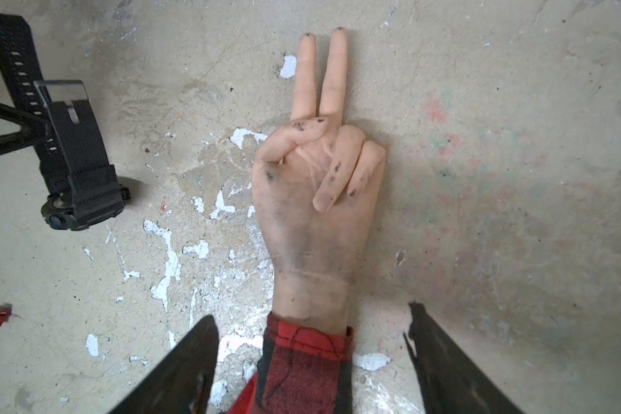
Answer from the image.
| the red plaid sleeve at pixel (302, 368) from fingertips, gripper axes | 0.01 m left, 0.05 m down, 0.02 m forward |
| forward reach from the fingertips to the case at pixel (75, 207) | 0.09 m |
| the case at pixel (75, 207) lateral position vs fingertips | 0.17 m left |
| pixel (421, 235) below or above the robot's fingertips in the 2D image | above |
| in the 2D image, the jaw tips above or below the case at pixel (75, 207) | below |
